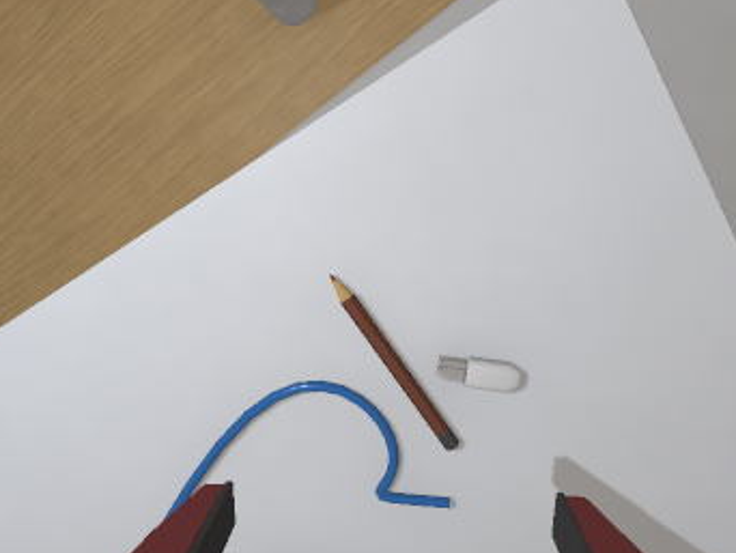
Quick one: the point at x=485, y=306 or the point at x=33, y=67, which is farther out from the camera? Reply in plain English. Of the point at x=33, y=67 and the point at x=485, y=306, the one sitting further away is the point at x=33, y=67.
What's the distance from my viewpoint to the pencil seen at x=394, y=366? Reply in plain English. From where the picture was taken, the pencil seen at x=394, y=366 is about 290 mm away.
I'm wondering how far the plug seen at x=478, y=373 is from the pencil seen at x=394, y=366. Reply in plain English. Straight-line distance, the pencil seen at x=394, y=366 to the plug seen at x=478, y=373: 45 mm.
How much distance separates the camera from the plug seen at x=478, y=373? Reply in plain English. The plug seen at x=478, y=373 sits 283 mm from the camera.
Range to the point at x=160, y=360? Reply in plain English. The distance from the camera to the point at x=160, y=360 is 310 mm.
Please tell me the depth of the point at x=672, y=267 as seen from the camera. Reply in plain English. The point at x=672, y=267 is at a depth of 275 mm.
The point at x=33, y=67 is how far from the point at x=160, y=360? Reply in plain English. distance from the point at x=160, y=360 to the point at x=33, y=67 is roughly 1009 mm
